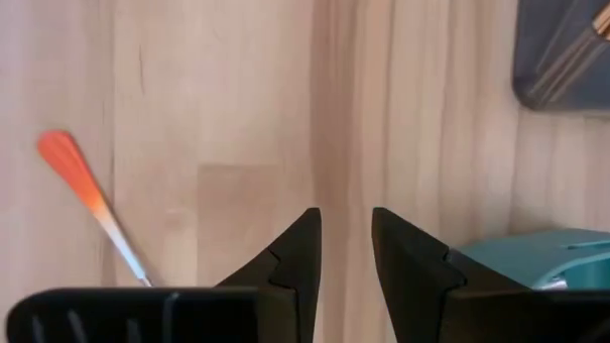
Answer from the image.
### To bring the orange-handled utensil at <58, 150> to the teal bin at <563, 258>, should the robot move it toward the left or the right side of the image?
right

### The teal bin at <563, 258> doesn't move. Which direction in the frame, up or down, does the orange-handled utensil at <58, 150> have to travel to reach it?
down

